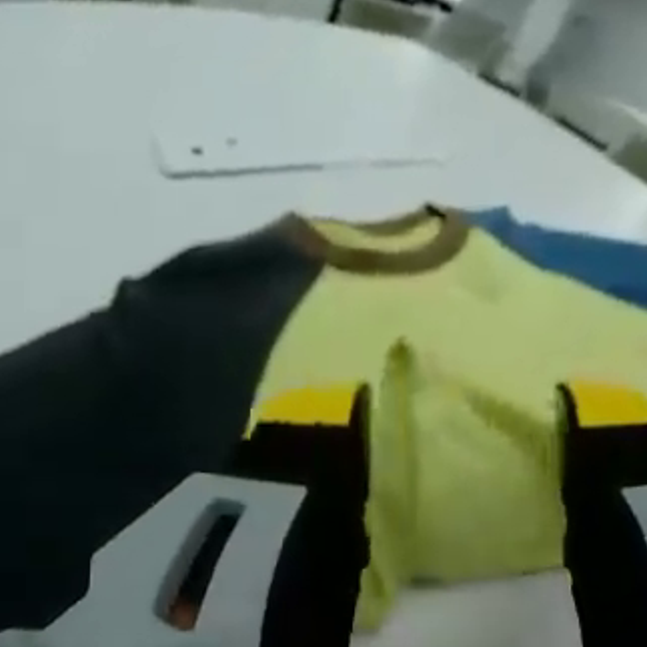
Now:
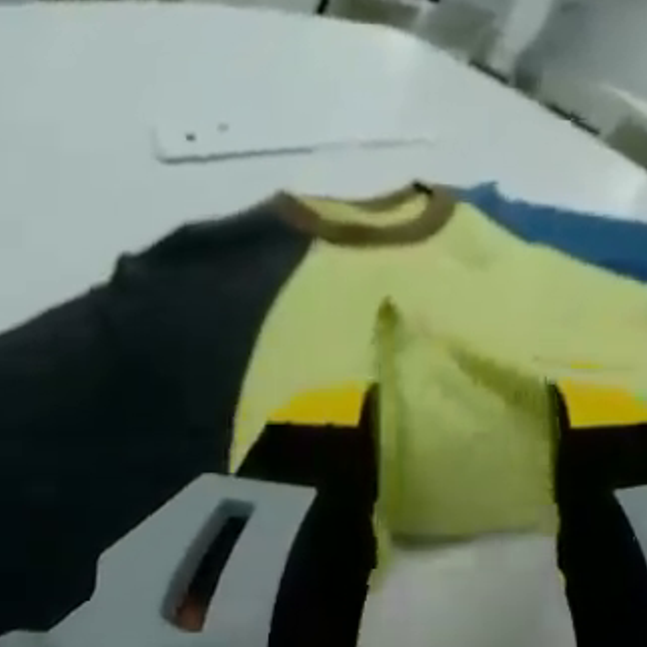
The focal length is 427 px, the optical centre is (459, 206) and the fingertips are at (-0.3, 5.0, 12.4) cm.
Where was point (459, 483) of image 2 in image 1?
[470, 526]
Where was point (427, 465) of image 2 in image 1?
[438, 507]
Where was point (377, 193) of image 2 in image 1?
[388, 216]
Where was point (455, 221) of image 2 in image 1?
[468, 247]
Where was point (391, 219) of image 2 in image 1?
[403, 244]
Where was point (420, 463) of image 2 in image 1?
[431, 505]
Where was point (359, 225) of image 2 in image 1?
[370, 251]
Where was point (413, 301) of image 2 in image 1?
[424, 335]
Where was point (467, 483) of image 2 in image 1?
[478, 526]
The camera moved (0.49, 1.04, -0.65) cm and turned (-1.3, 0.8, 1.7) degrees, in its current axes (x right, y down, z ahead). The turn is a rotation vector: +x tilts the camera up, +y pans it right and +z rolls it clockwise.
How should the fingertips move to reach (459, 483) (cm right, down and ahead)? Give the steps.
In image 1: (470, 526)
Lens distortion: too large to triangulate
Depth ≈ 13.1 cm
Right of the camera ≈ 0.0 cm
Down from the camera ≈ 10.1 cm
Offset = (right, down, depth) - fingertips = (0.0, 10.1, 13.1) - (-0.3, 5.0, 12.4) = (0.3, 5.1, 0.7) cm
Between the fingers? no
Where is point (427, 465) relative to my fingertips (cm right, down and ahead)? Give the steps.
In image 1: (438, 507)
Lens distortion: too large to triangulate
Depth ≈ 13.2 cm
Right of the camera ≈ -1.1 cm
Down from the camera ≈ 9.3 cm
Offset = (right, down, depth) - fingertips = (-1.1, 9.3, 13.2) - (-0.3, 5.0, 12.4) = (-0.8, 4.3, 0.8) cm
Between the fingers? no
